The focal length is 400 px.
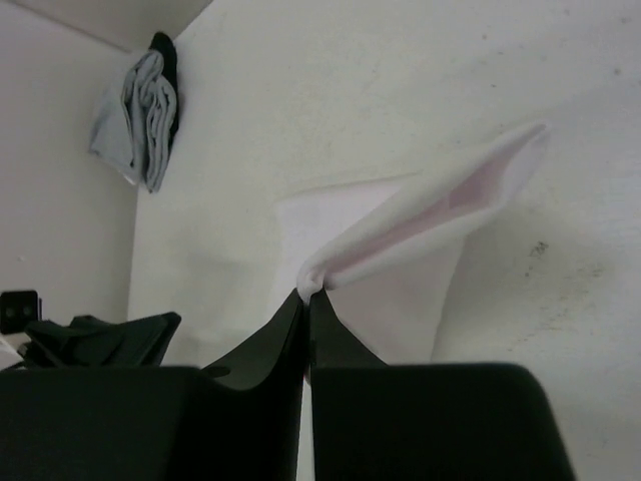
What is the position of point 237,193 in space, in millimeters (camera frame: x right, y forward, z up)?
(-108, 505, 64)

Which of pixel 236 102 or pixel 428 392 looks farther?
pixel 236 102

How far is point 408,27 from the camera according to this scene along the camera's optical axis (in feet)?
1.096

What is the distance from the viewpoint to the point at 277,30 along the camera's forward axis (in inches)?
18.82

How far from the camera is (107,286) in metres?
0.782

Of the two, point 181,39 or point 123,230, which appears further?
point 123,230

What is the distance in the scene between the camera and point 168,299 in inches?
24.51

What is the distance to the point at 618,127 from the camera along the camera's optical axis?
219 millimetres

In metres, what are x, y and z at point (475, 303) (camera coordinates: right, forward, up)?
(0.105, 0.268, -0.040)

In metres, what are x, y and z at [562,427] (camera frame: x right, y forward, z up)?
(0.138, 0.224, -0.105)

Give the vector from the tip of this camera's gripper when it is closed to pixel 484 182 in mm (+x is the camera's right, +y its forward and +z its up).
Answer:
(93, 64, 52)

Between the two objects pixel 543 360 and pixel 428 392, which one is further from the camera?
pixel 543 360

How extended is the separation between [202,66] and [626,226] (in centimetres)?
60.8

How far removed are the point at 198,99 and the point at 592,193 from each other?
1.850 ft

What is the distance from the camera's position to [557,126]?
242 mm

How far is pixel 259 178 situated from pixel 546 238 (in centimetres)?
32.3

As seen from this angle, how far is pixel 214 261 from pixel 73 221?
0.402m

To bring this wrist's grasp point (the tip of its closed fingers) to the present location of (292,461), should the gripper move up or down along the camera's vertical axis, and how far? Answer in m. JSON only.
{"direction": "down", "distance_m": 0.024}

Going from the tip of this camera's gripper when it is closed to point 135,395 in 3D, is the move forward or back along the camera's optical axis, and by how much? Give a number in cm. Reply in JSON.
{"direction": "back", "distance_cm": 11.7}

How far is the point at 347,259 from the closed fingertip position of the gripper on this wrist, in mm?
22

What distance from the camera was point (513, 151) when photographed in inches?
9.45

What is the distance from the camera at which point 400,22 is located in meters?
0.341

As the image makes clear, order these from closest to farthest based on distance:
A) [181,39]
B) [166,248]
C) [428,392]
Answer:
[428,392] → [166,248] → [181,39]

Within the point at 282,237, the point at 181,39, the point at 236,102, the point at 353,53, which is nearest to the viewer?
the point at 353,53

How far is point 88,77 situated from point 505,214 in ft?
2.784

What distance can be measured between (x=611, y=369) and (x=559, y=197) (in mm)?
100

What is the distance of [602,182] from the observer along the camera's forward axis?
222 millimetres
